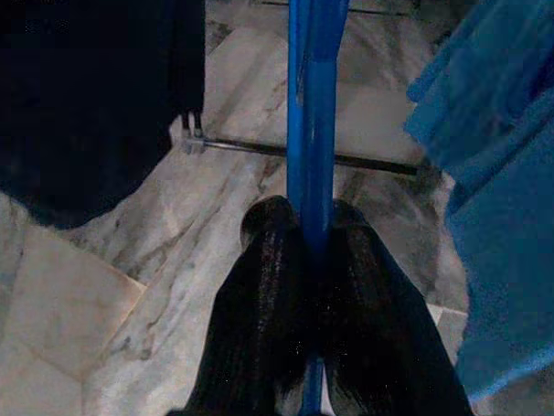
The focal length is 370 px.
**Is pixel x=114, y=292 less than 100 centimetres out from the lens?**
Yes.

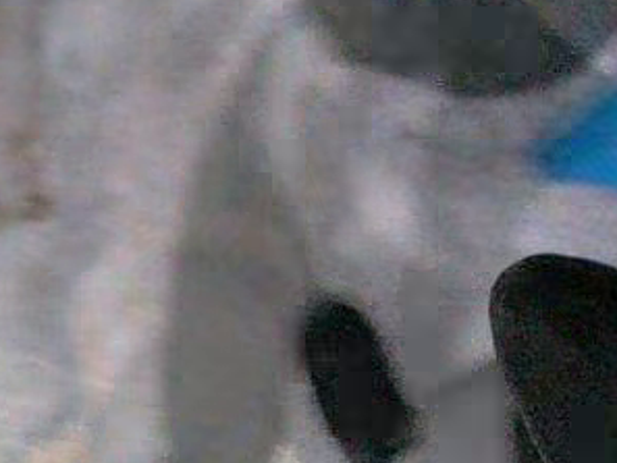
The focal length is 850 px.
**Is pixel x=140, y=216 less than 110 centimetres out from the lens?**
Yes.

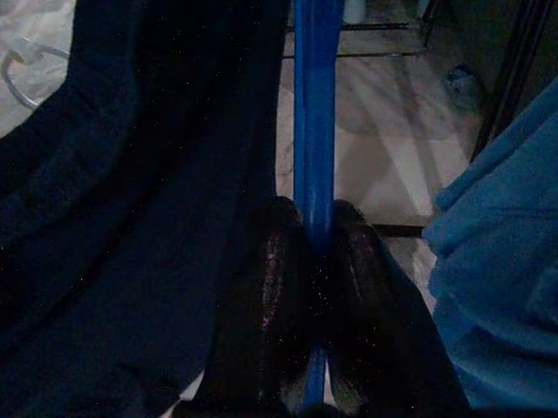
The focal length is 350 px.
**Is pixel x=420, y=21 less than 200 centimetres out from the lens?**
Yes.

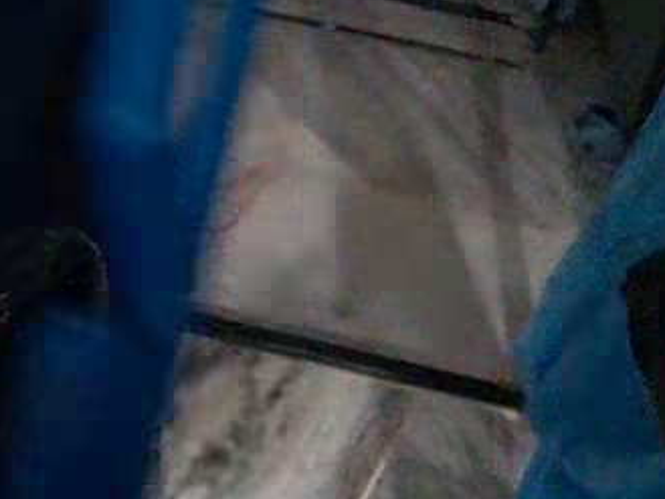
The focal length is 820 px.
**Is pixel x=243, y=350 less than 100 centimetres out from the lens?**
Yes.

